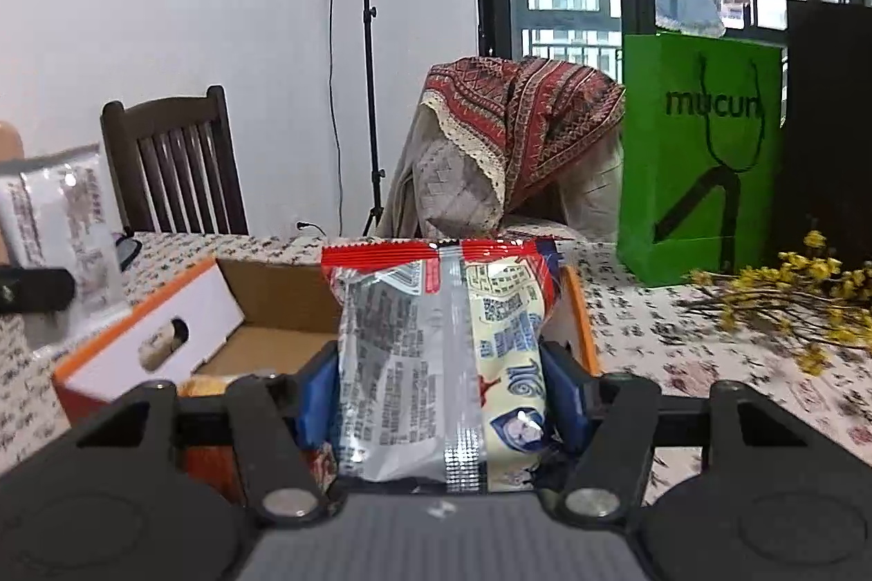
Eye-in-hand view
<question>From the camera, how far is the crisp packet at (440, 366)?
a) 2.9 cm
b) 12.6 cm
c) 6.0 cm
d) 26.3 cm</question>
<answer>b)</answer>
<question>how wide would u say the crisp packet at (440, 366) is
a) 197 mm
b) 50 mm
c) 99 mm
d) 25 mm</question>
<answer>b)</answer>
